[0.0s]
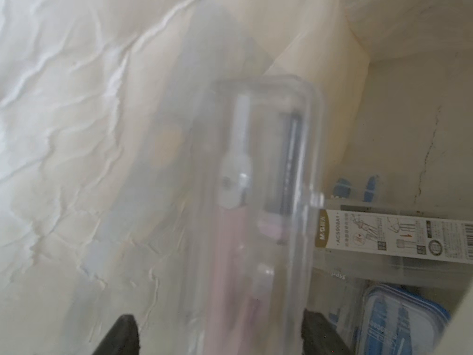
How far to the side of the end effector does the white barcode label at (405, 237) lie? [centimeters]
12.3 right
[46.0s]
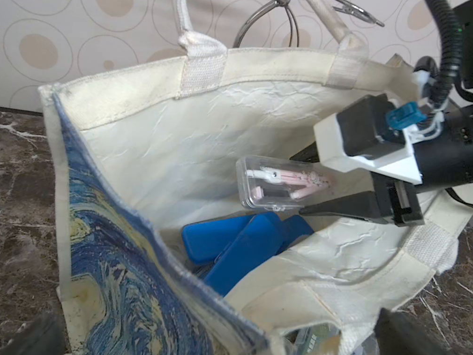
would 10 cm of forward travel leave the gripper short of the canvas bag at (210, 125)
yep
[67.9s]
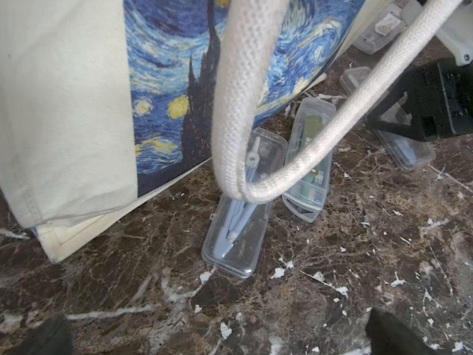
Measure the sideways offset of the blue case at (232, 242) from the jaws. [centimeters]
1.2 right
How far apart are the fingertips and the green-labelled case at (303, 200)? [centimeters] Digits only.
21.1
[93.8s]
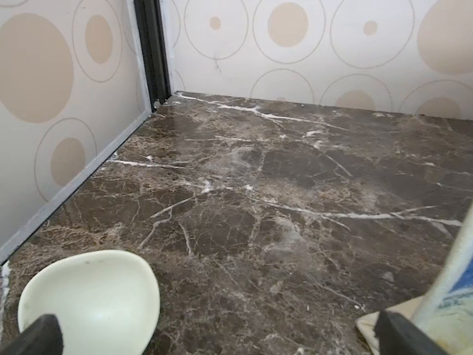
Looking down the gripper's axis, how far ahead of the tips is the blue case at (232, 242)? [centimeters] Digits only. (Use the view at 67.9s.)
13.7
